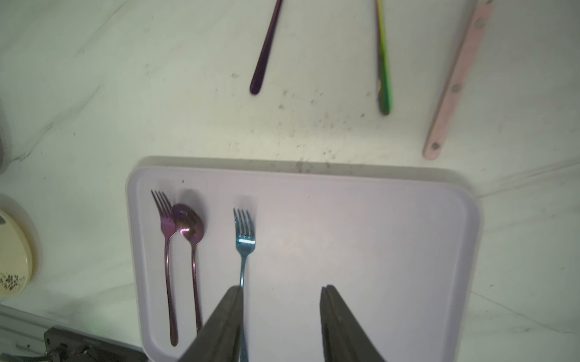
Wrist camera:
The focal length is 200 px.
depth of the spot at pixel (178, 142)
About 24.4 centimetres from the camera.

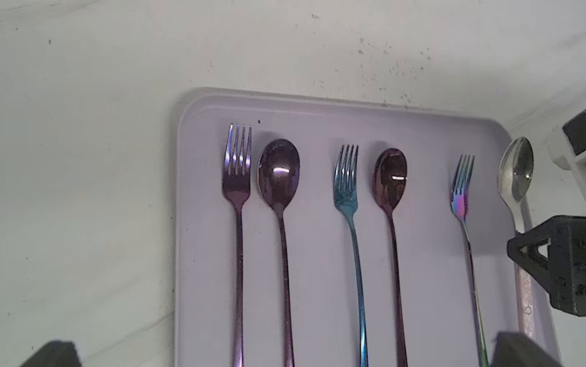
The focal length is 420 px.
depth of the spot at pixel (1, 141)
About 27.7 centimetres from the camera.

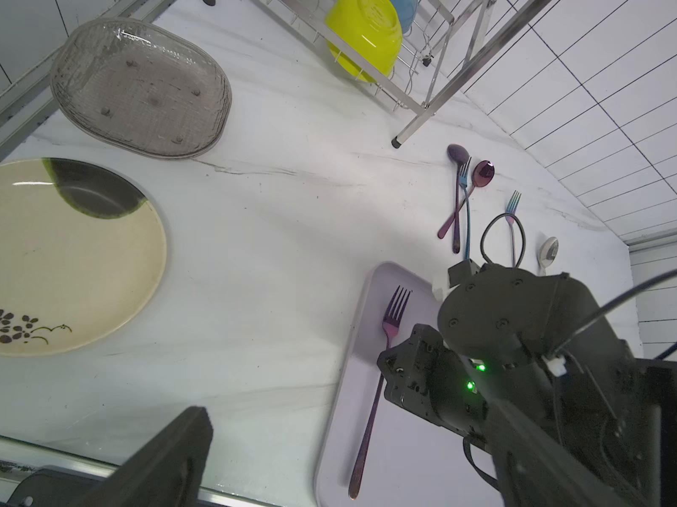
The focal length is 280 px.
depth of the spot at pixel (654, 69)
About 48.9 centimetres from the camera.

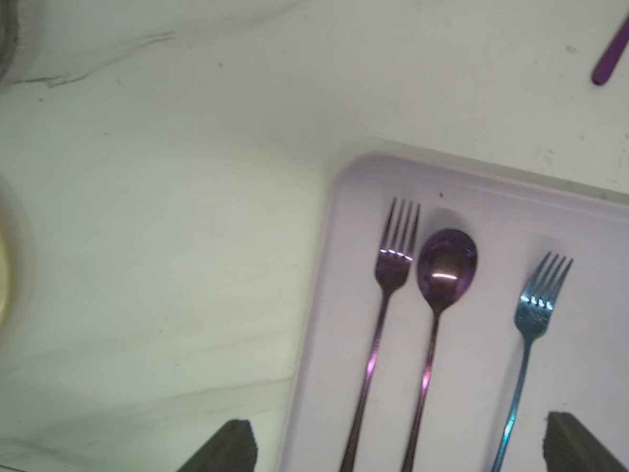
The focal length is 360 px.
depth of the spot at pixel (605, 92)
About 20.7 centimetres from the camera.

